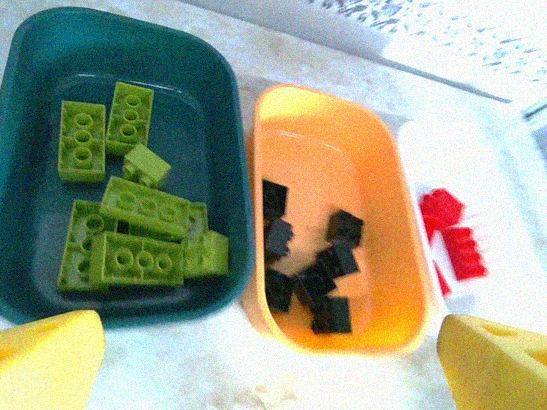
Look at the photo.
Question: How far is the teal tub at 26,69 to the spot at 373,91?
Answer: 0.417 m

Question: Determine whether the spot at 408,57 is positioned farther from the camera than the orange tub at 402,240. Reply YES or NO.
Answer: YES

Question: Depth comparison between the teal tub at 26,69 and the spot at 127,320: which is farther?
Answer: the teal tub at 26,69

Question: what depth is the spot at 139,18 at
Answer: 0.364 m

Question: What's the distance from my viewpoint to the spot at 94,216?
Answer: 0.247 m

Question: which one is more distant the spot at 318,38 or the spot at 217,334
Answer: the spot at 318,38

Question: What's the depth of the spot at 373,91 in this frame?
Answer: 0.487 m

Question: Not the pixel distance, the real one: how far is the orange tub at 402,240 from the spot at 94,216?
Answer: 0.270 m

